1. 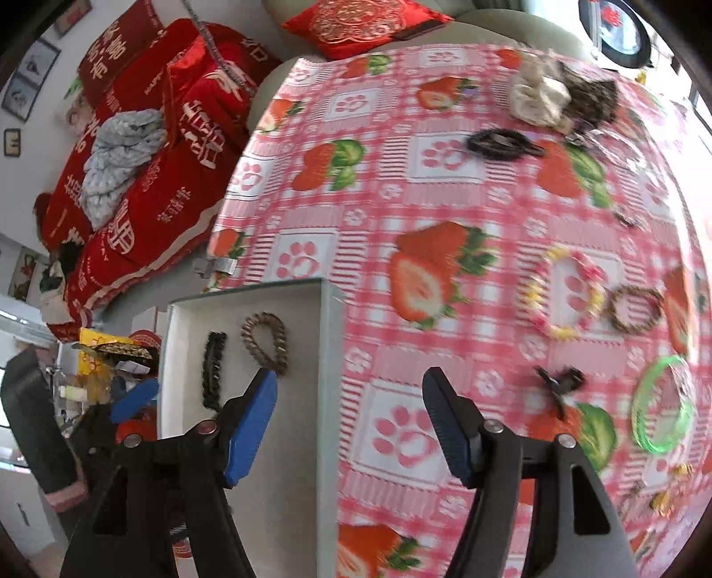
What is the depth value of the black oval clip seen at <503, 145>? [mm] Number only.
194
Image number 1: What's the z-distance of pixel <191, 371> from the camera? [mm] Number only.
271
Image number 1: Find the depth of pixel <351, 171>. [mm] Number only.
261
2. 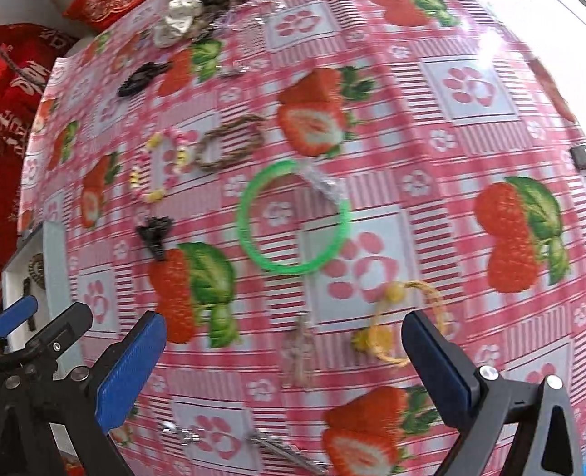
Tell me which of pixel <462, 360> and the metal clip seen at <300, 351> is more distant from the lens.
metal clip seen at <300, 351>
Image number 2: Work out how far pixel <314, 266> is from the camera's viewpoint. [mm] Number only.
173
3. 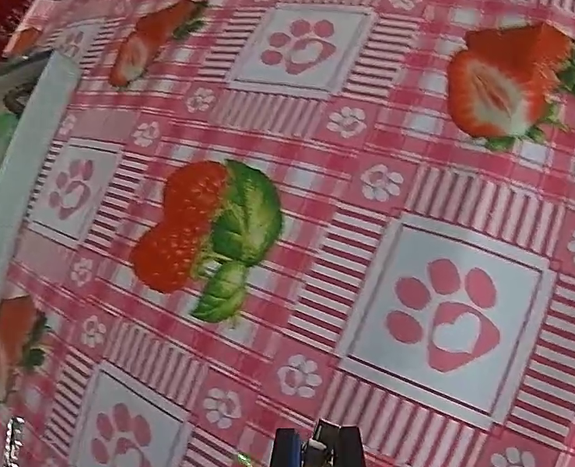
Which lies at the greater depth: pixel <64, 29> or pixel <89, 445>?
pixel <64, 29>
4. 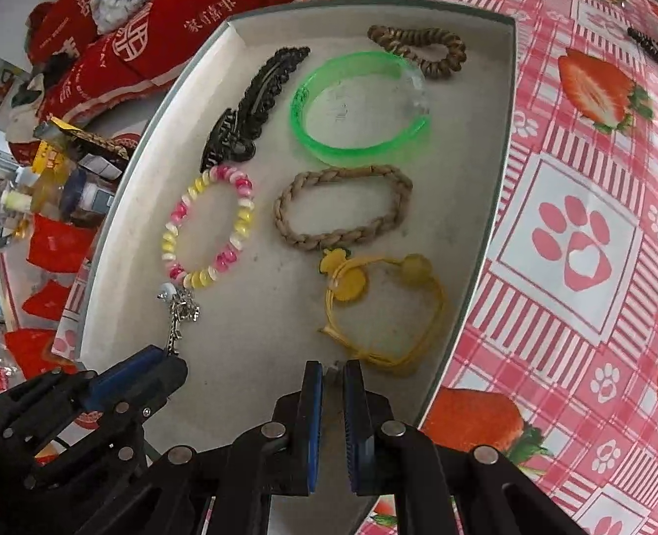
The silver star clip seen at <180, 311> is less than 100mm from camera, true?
no
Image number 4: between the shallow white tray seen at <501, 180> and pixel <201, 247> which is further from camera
pixel <201, 247>
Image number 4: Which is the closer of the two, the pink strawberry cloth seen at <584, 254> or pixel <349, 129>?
pink strawberry cloth seen at <584, 254>
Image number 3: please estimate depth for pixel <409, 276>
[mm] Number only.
196
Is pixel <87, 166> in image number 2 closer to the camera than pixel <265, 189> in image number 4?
no
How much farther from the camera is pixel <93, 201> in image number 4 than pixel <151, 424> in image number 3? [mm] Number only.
219
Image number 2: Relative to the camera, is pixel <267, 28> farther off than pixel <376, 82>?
yes
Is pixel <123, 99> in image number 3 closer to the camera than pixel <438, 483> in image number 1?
no
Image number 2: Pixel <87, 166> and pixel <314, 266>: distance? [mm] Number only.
306
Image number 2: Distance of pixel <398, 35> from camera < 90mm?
no
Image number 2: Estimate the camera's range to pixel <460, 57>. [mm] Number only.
176
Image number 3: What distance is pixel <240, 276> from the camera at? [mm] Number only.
229
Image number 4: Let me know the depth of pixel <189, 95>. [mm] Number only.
184
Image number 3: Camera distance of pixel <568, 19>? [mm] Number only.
211
